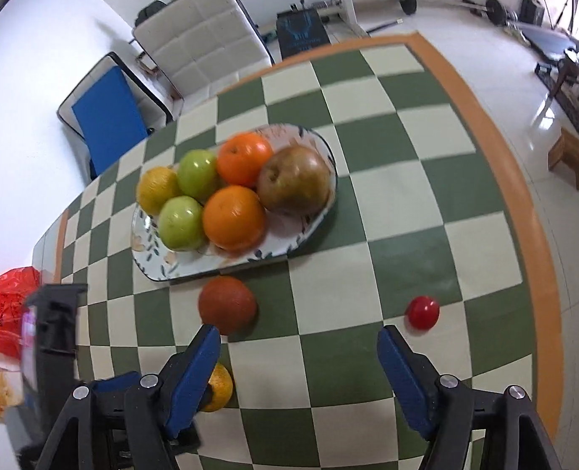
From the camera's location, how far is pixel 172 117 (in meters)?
0.99

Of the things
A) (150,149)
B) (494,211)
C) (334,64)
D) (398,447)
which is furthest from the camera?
(150,149)

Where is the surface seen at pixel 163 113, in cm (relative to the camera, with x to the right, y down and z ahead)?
(-55.8, -55.1, 95.8)

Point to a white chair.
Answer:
(203, 34)

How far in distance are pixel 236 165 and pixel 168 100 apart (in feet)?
6.46

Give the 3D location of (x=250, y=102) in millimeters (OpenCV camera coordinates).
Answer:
(-58, -199, 349)

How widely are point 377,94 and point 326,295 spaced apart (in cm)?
25.8

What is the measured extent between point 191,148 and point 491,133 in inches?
16.27

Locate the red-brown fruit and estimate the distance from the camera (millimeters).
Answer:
(228, 305), 217 millimeters

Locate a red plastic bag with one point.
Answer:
(1,311)

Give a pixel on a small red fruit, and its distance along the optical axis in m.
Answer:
[424,312], 0.187 m

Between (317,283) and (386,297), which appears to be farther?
(317,283)

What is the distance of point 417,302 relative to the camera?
7.65 inches

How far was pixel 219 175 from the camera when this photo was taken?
28.1 centimetres

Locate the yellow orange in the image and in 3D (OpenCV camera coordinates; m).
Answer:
(220, 388), at (-0.068, 0.144, 0.208)

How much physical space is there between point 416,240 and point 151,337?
0.34 meters

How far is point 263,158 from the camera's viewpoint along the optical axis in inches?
10.00

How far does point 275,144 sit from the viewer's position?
0.947 ft

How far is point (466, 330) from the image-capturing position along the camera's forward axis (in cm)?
18.6

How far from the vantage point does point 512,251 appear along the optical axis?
18.8cm

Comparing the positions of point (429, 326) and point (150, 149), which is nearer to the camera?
point (429, 326)

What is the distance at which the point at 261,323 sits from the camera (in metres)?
0.25
